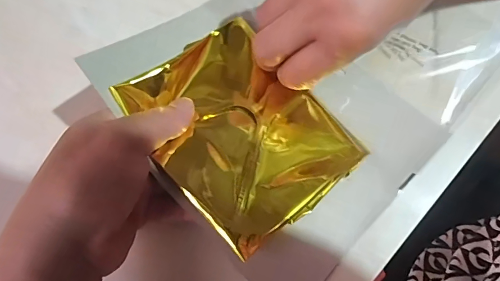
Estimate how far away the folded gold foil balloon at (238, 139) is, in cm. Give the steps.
Opposite edges: (164, 62), (309, 213)
Actual size ≈ 13.3 cm
Size in pixels = √((309 − 164)² + (213 − 62)²) = 209 px
Focal length ≈ 380 px
Depth = focal length × actual size / size in pixels = 380 × 13.3 / 209 = 24.2 cm
